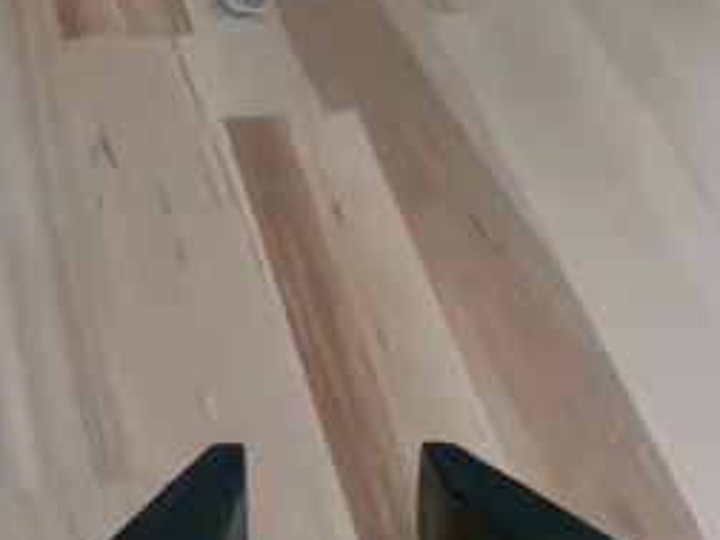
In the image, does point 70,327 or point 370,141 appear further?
point 370,141

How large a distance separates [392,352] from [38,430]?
93mm

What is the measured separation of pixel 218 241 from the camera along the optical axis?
0.254m

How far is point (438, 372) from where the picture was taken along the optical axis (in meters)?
0.246

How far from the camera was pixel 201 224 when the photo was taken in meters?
0.256

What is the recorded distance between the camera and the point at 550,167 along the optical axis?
307 millimetres

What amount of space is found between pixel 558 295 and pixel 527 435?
5.0 centimetres

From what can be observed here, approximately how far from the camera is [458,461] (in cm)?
10.1

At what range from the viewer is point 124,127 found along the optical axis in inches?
10.71

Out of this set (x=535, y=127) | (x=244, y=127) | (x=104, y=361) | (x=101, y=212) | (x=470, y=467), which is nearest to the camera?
(x=470, y=467)

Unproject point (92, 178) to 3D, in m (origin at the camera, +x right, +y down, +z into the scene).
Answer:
(-0.075, -0.026, 0.257)

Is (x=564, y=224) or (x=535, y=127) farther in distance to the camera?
(x=535, y=127)

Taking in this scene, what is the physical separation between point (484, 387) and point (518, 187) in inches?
3.06

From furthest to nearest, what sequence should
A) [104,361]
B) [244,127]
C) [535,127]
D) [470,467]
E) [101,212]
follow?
1. [535,127]
2. [244,127]
3. [101,212]
4. [104,361]
5. [470,467]

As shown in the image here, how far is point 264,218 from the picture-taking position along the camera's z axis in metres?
0.264

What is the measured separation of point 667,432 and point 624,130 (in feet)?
0.386

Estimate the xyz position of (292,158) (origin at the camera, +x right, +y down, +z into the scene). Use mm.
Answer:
(-21, -33, 281)

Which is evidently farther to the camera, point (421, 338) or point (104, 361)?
point (421, 338)

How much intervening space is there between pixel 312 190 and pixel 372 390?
6.8 cm

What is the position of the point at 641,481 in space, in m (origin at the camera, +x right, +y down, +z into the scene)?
(0.071, 0.054, 0.242)

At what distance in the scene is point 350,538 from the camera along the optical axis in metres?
0.211

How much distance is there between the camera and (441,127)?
1.005ft
